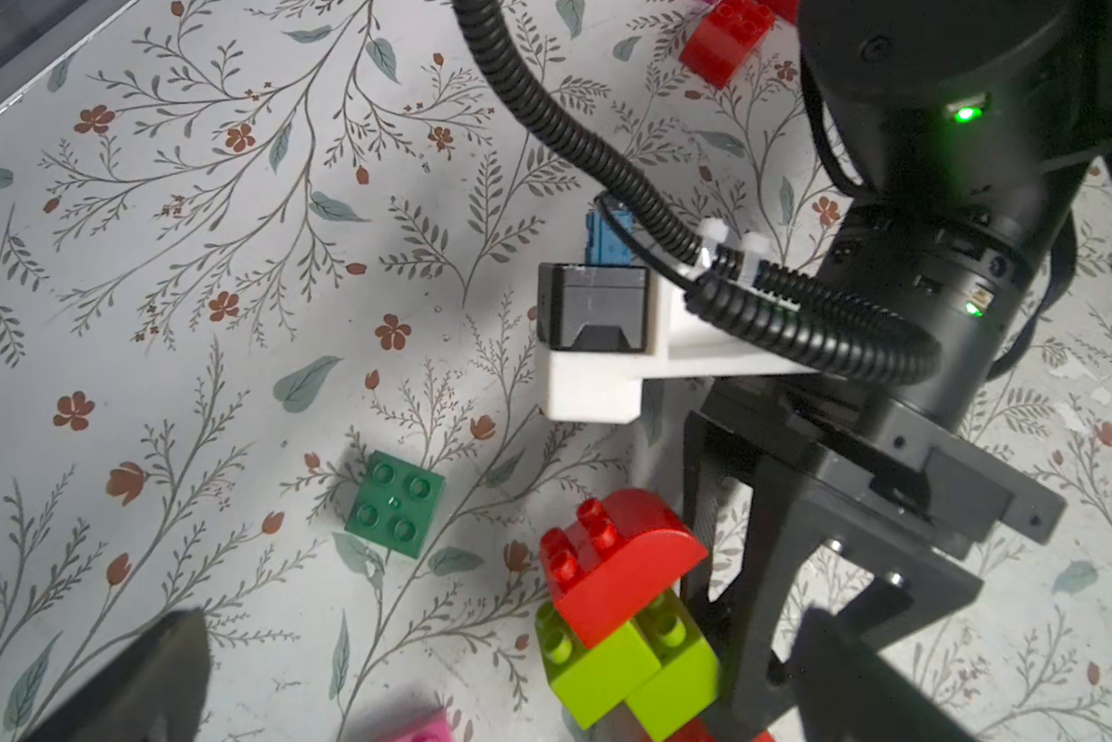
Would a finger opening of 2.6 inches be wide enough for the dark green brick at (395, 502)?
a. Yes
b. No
a
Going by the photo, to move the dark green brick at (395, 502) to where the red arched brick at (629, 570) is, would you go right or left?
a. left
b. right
b
